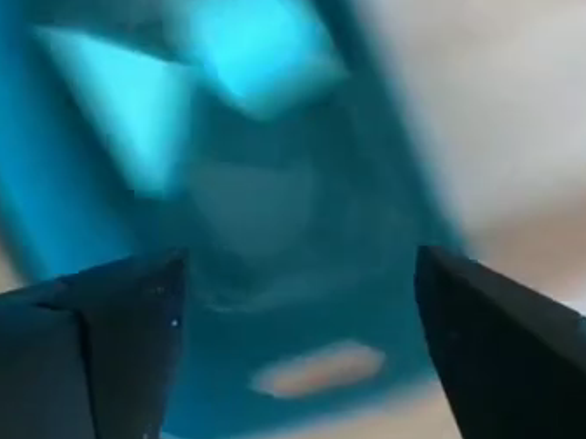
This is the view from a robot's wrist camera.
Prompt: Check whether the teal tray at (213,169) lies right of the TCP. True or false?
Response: False.

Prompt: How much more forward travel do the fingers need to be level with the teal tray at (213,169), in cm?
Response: 8.8

